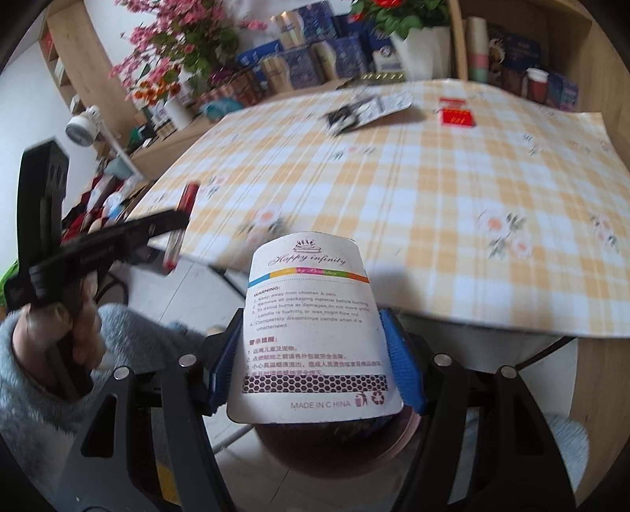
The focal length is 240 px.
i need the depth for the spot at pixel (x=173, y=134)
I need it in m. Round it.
1.10m
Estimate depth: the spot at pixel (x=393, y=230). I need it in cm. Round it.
24cm
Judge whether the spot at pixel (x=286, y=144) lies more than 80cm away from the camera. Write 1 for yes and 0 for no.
0
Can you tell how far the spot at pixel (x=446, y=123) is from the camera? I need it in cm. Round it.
33cm
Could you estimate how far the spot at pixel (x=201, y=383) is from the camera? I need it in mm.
66mm
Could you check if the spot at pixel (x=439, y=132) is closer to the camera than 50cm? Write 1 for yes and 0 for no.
1
